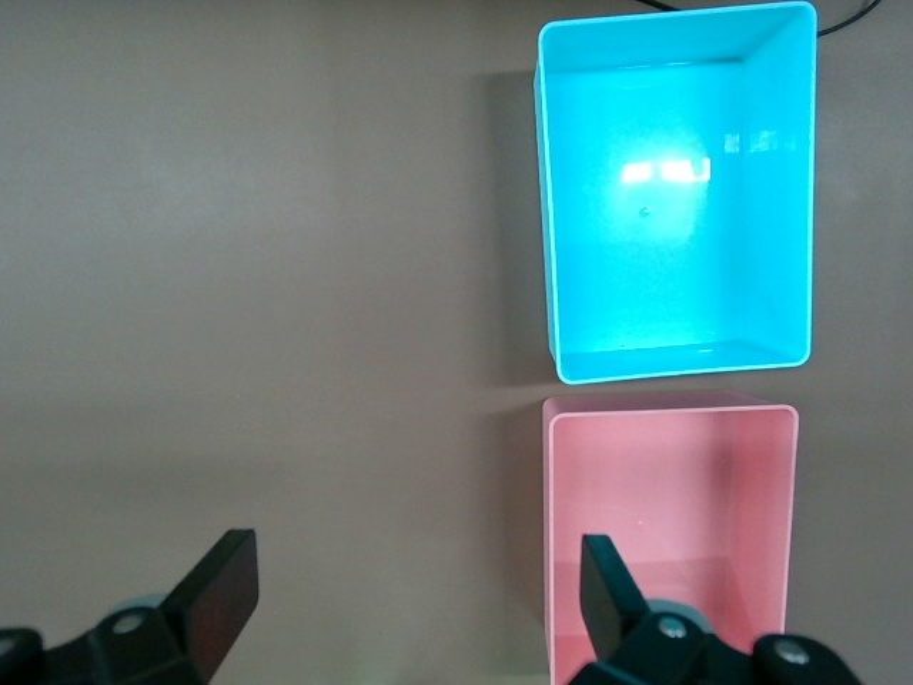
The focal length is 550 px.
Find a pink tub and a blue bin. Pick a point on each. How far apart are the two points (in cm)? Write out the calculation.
Pink tub: pixel (679, 474), depth ≈ 64.0 cm
Blue bin: pixel (676, 114), depth ≈ 58.2 cm
Difference in the image plane ≈ 39.6 cm
Depth difference = 64.0 − 58.2 = 5.8 cm
Straight-line distance = √(difference in the image plane² + depth difference²) = √(39.6² + 5.8²) = 40.0 cm
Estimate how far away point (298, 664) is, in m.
0.673
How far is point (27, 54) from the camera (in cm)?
56.9
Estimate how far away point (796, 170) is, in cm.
51.0
